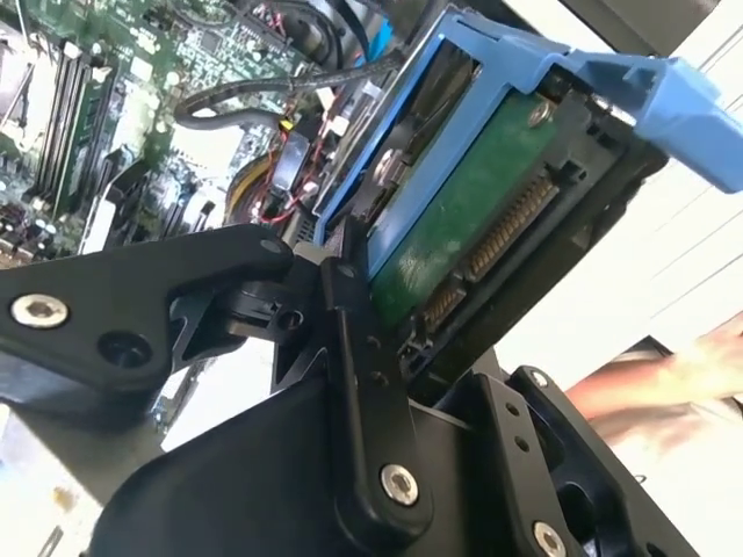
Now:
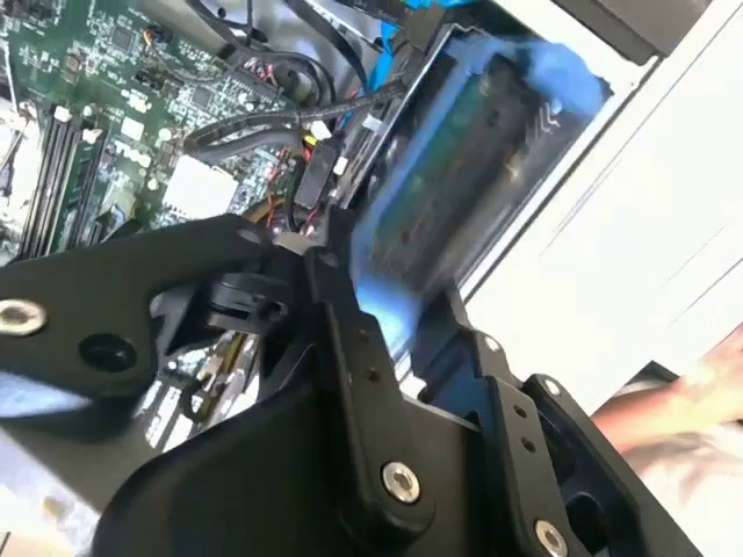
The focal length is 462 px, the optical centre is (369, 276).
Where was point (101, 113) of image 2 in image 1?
[111, 50]
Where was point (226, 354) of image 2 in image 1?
hidden
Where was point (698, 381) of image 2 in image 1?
[690, 360]
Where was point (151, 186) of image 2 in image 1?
[160, 128]
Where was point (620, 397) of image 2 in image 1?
[613, 366]
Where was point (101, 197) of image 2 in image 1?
[112, 135]
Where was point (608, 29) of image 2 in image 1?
[606, 27]
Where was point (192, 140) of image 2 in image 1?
[183, 108]
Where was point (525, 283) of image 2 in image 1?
hidden
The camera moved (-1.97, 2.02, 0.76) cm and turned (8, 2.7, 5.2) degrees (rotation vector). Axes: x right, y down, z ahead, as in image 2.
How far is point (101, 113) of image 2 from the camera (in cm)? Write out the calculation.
In image 1: (111, 50)
Lens distortion: small
Corrected for the turn = (111, 50) rotated by (-8, -2.7, -5.2) degrees = (80, 144)
Shift in y = 144 - 113 = 31 px
Pixels from centre = 144 - 276 = -132 px
Depth = (focal length · move down - pixels from centre · move ahead) / shift = (462 · 2.02 - (-132) · 0.76) / 31 = (933.24 - (-100.32)) / 31 = 1033.56 / 31 = 33.3 cm
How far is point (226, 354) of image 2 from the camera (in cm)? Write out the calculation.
In image 1: hidden, so can't triangulate
Estimated depth ≈ 41.4 cm
